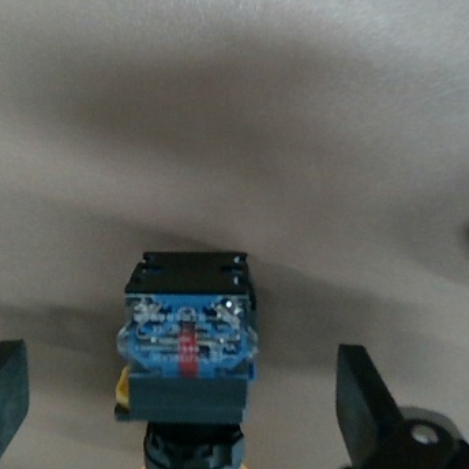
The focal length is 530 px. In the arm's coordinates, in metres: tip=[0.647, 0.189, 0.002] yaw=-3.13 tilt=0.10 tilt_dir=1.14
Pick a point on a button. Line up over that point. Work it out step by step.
Button: at (187, 346)
Where the gripper would land: (186, 356)
Gap right in the picture ≈ 0.002 m
Gap up in the picture ≈ 0.017 m
Picture right, in the arm's axes = (cos(yaw), sin(yaw)) = (cos(-3.13), sin(-3.13)) = (-1.000, -0.012)
Picture up, in the arm's axes = (-sin(yaw), cos(yaw)) = (0.012, -1.000)
Move = gap right × picture right + gap up × picture up = 0.002 × (-1.000, -0.012) + 0.017 × (0.012, -1.000) = (-0.002, -0.017) m
Goal = tip + move = (0.647, 0.189) + (-0.002, -0.017) = (0.645, 0.172) m
Length of the move = √((-0.002)² + (-0.017)²) = 0.017 m
Lined up before moving (within 0.02 m)? 0.017 < 0.02, so yes
